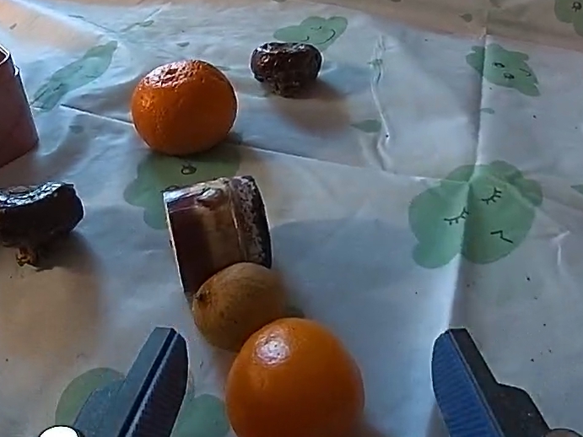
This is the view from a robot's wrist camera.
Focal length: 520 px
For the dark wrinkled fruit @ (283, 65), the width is 3.5 cm.
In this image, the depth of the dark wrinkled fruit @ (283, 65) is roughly 25.4 cm.
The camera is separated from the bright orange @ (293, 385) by 11.1 cm.
